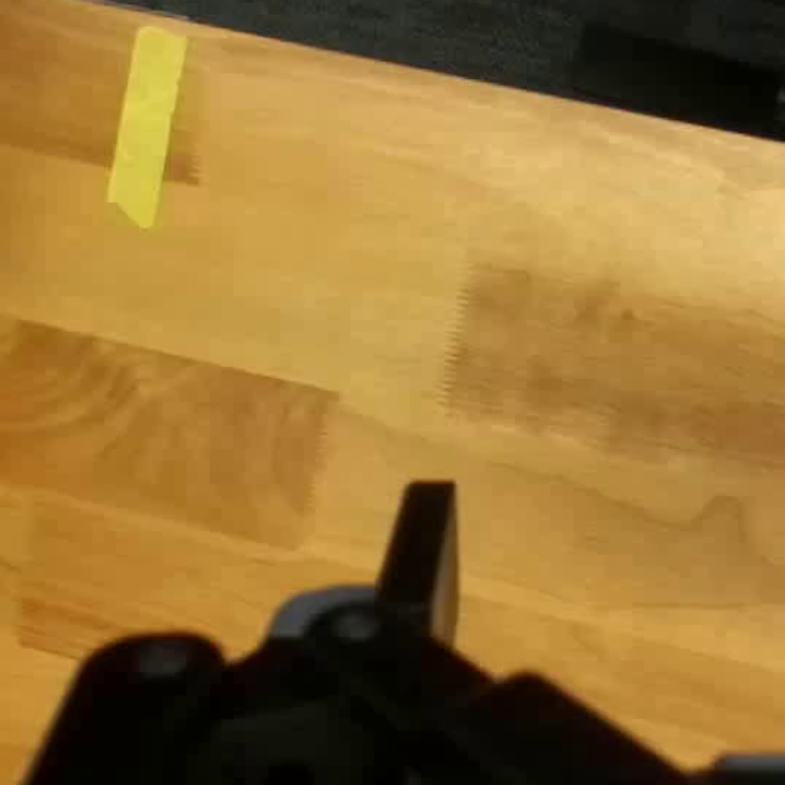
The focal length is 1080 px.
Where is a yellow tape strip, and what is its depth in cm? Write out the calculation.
Position in the image: (145, 128)
Edge pixels: (129, 218), (162, 28)
Apparent size = sqrt((162 - 129)^2 + (218 - 28)^2) = 193 px
Real size ≈ 8.6 cm
Depth = focal length * real size / apparent size = 1080 * 8.6 / 193 = 48.1 cm
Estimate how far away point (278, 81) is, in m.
0.478
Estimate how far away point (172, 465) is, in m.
0.498
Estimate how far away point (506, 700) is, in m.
0.095
